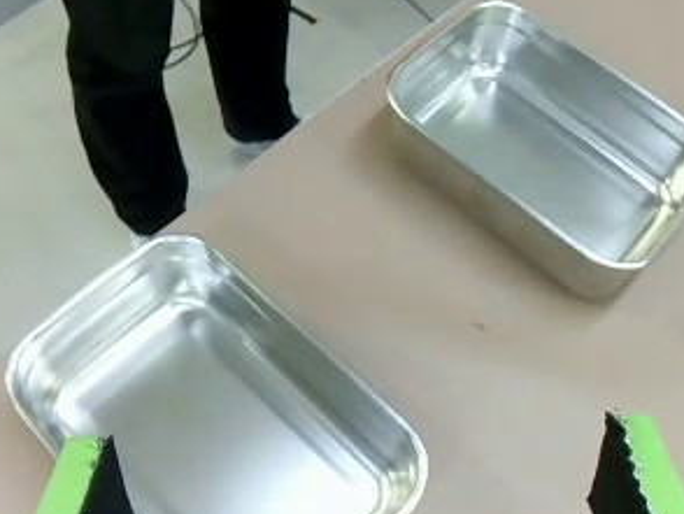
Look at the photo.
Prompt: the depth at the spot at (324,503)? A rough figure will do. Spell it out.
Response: Four hundred eighteen millimetres

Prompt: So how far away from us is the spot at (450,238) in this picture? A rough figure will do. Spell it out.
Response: Four hundred ninety-nine millimetres

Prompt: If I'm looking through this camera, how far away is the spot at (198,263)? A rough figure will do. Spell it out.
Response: Four hundred thirty millimetres

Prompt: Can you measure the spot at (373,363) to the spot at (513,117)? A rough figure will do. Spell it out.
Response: Two hundred one millimetres

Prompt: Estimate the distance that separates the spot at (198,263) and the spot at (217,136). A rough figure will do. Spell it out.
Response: One thousand two hundred twenty millimetres

